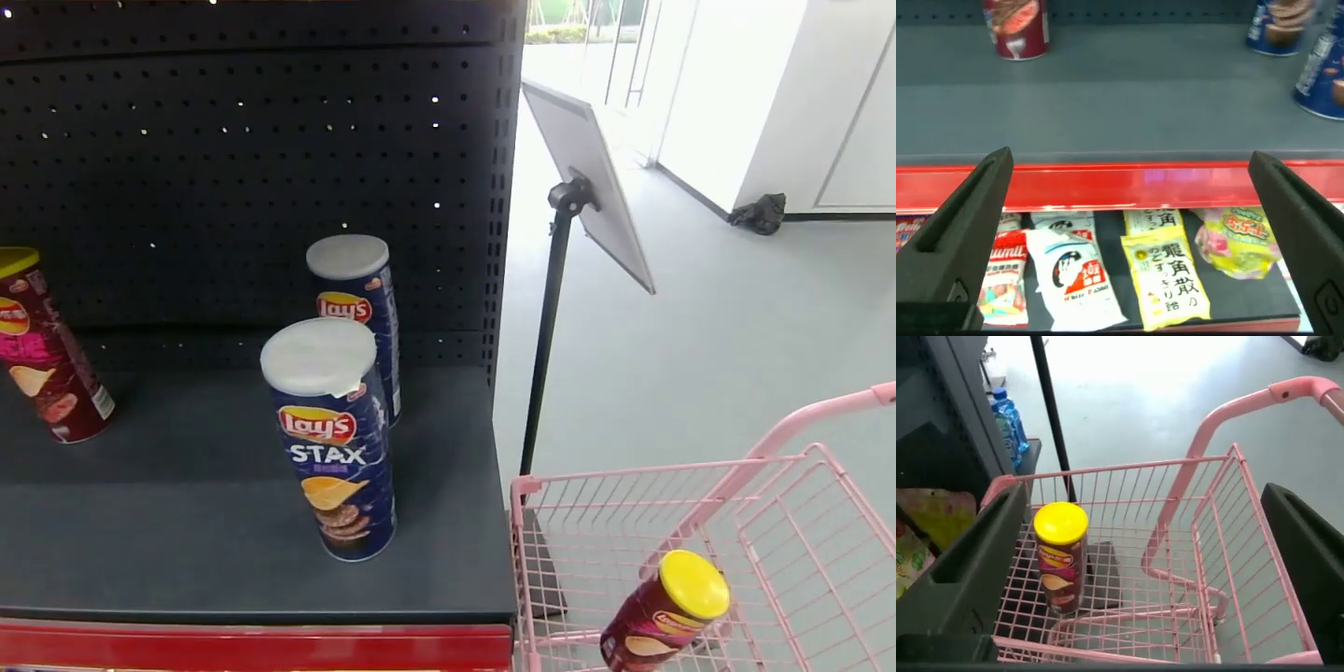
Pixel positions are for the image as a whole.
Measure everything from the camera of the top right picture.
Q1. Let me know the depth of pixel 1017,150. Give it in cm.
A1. 21.6

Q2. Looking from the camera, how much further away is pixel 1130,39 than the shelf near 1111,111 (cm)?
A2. 11.3

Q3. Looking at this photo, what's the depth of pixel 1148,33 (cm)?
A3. 38.6

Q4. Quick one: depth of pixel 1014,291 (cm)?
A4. 47.6

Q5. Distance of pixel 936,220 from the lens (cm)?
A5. 8.5

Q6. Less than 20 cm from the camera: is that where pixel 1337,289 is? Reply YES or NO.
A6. YES

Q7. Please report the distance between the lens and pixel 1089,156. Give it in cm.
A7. 21.5

